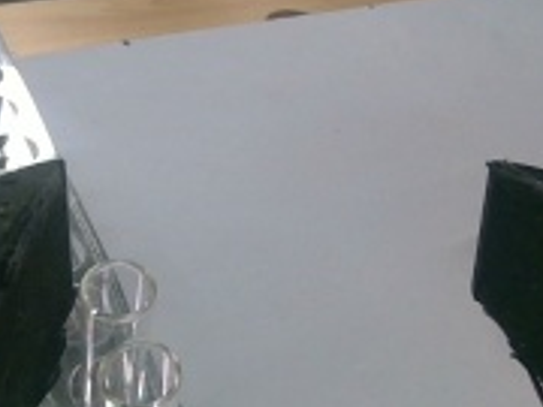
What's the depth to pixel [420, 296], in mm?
302
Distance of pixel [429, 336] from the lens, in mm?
286
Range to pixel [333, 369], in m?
0.264
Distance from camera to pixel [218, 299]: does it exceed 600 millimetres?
No
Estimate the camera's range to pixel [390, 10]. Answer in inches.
19.9
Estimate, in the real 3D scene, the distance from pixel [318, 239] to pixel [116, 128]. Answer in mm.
122
